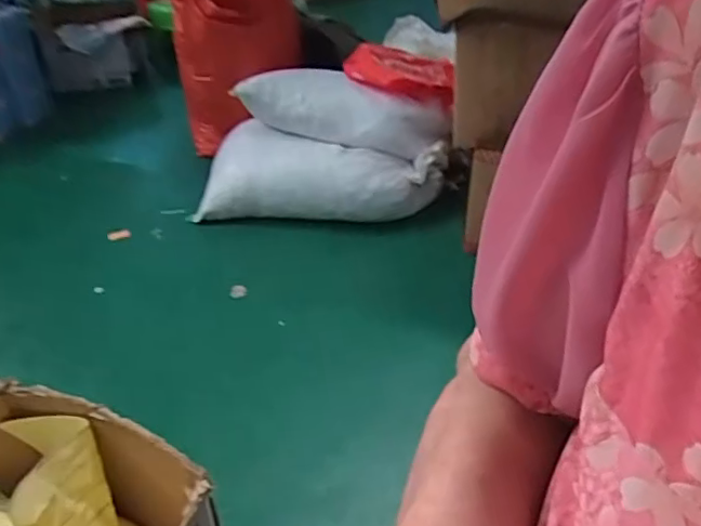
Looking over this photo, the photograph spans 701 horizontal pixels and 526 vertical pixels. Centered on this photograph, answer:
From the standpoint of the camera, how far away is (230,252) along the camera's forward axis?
1667 mm

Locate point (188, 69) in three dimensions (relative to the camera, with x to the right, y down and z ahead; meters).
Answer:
(-0.451, -0.539, 1.783)

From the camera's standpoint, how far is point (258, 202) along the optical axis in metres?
1.677

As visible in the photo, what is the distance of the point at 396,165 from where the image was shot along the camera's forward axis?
163.2 cm

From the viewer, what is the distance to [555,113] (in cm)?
23.4

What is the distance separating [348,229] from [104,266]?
24.85 inches

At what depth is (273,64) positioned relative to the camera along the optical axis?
5.604 ft

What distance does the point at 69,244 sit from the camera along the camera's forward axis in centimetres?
163.0

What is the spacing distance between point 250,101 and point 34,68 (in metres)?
1.090

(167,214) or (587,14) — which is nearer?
(587,14)

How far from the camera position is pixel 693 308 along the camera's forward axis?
0.192 metres

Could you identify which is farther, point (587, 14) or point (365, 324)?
point (365, 324)

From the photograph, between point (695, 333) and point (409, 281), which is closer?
point (695, 333)

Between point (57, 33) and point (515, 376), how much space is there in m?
2.417

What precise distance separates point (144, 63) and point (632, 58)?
2412 millimetres

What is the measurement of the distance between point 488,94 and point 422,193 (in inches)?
15.04

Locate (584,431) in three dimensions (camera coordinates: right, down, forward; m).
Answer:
(0.088, 0.063, 0.240)

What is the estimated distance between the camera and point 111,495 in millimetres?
871

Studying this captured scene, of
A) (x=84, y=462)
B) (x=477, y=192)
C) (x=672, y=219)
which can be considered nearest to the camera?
(x=672, y=219)

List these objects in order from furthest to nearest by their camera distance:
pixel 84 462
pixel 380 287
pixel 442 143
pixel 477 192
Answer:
pixel 380 287 > pixel 442 143 > pixel 477 192 > pixel 84 462

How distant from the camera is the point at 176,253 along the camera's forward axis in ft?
5.428

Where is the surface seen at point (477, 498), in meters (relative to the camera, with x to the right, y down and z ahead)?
(0.054, 0.100, 0.270)

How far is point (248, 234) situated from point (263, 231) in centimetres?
4.0
